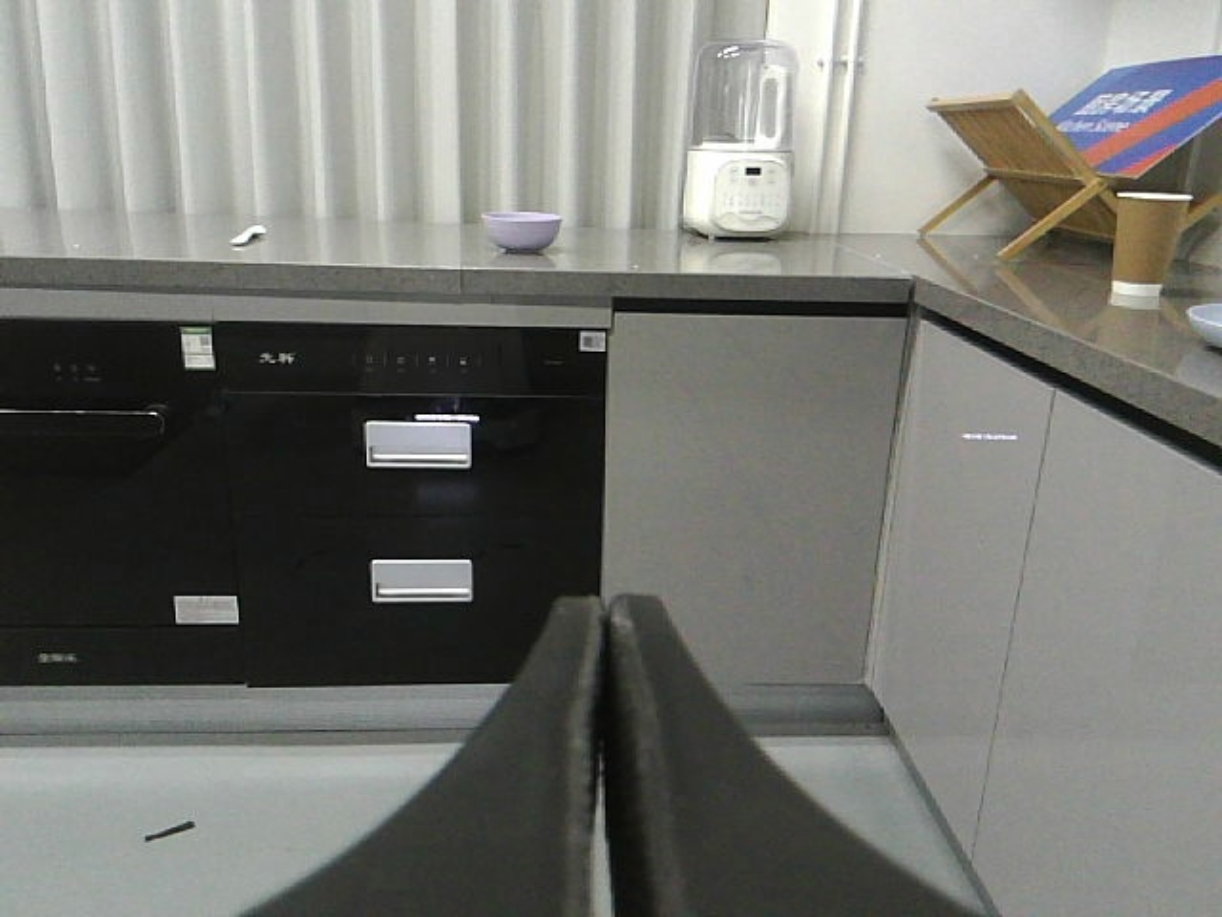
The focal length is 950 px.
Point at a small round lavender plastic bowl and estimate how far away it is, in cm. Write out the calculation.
Location: (522, 230)
Endpoints: (487, 232), (558, 232)
Size in the image = 558 - 487 = 71 px
Physical size: about 11.5 cm
Depth = focal length * physical size / size in the image = 950 * 11.5 / 71 = 153.9 cm
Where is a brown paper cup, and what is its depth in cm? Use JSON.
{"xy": [1150, 245], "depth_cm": 127.8}
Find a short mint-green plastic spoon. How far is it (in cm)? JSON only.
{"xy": [245, 234], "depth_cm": 162.3}
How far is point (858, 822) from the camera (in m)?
1.512
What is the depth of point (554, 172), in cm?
201.9
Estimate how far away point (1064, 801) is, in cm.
104.4
